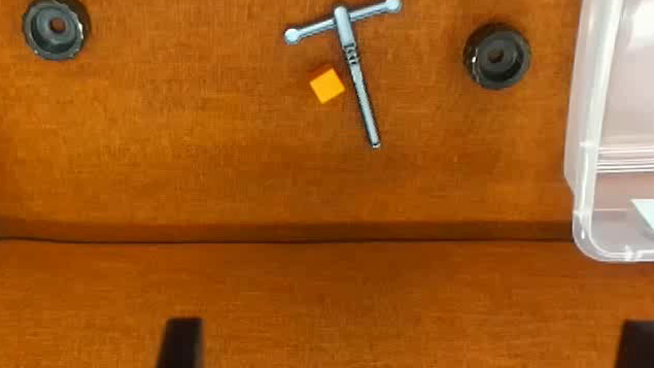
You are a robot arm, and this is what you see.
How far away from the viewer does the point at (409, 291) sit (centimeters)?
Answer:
About 76.0 cm
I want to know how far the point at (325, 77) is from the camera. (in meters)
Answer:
About 0.765 m
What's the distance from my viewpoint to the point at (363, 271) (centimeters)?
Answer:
About 78.4 cm
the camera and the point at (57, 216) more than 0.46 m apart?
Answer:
Yes
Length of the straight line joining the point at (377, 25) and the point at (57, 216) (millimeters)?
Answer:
About 402 mm
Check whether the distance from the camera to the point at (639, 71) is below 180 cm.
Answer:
Yes
